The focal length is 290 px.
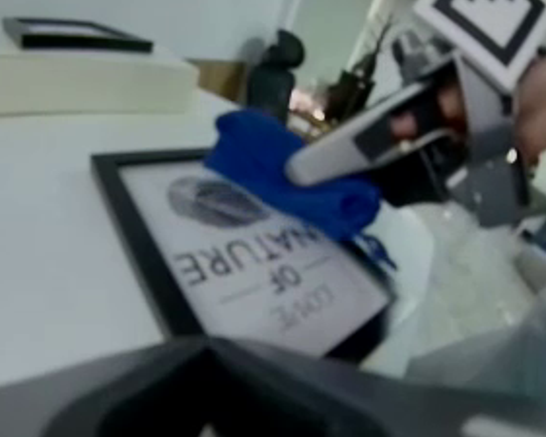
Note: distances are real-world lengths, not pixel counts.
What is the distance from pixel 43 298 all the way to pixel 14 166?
121mm

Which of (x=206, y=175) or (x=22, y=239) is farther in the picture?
(x=206, y=175)

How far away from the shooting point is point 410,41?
0.182 meters

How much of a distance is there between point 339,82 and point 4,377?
3.050 metres

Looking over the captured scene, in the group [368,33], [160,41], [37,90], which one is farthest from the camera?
[368,33]

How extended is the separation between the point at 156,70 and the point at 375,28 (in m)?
4.148

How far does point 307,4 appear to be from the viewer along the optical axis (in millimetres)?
1807

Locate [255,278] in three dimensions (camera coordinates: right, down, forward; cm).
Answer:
(-0.9, 3.4, 16.3)

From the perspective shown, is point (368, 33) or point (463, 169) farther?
point (368, 33)

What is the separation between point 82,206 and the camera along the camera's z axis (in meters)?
0.158

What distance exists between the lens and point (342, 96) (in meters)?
2.680

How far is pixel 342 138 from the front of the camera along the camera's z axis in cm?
17.5

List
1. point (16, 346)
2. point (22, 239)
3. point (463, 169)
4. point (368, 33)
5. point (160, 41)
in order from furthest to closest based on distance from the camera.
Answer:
point (368, 33) > point (160, 41) > point (463, 169) > point (22, 239) > point (16, 346)

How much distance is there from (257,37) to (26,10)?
1001 mm

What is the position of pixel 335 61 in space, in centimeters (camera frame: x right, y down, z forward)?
(72.6, -166.8, 295.3)

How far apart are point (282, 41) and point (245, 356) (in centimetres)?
131.7

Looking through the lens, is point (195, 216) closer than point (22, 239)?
No

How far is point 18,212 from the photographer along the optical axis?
0.433ft

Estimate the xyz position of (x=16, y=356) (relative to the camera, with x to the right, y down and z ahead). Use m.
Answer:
(-0.098, 0.059, 0.083)

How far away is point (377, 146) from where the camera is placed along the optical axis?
0.169m

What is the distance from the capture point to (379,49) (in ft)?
8.174

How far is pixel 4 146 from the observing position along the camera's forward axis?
0.167 m

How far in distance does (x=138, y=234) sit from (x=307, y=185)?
0.112 meters
